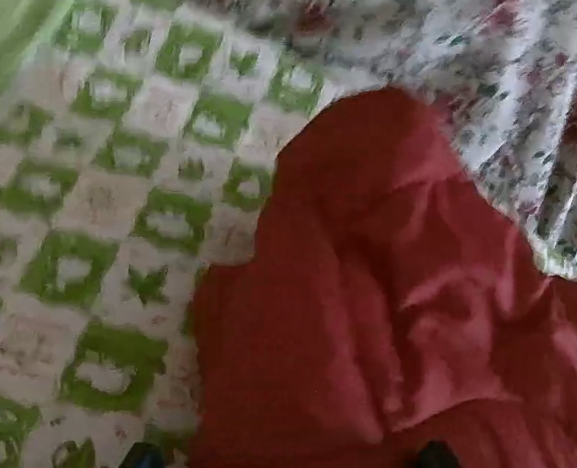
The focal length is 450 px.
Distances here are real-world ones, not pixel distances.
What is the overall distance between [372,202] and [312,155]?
0.04m

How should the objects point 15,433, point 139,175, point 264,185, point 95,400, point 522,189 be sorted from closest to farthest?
1. point 15,433
2. point 95,400
3. point 139,175
4. point 264,185
5. point 522,189

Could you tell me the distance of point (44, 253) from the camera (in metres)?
0.20

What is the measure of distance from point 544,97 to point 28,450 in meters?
0.42

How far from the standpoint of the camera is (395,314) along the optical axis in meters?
0.15

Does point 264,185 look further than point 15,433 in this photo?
Yes

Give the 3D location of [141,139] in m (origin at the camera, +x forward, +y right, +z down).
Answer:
(0.280, -0.094, -0.065)

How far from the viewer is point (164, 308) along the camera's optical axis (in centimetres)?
21.1

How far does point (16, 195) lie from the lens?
0.691 feet

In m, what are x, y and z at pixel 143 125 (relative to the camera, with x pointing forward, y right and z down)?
(0.286, -0.095, -0.076)

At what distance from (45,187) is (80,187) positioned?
0.067 feet

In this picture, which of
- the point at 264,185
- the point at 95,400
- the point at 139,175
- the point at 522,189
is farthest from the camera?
the point at 522,189

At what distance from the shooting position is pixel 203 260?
0.24 m

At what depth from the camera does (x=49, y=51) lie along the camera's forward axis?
0.889 ft

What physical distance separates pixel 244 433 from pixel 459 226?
124 millimetres

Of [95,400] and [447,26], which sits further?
[447,26]

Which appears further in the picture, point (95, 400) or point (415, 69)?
point (415, 69)

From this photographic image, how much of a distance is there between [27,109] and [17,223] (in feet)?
0.33

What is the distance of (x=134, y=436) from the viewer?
162 millimetres

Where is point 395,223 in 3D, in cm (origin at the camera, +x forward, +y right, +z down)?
(17.1, 4.1, -0.5)

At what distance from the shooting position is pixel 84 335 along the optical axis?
0.18 m

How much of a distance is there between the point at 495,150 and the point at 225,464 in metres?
0.36

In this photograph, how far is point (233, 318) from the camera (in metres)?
0.14
